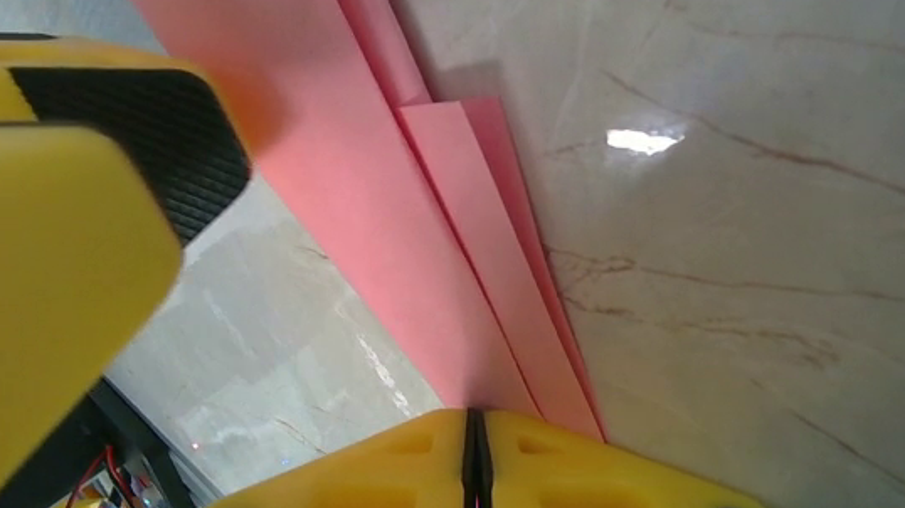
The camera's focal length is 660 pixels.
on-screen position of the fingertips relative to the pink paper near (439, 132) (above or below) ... below
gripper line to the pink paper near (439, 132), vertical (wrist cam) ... 47 millimeters up
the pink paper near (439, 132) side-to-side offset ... 5 millimeters to the left
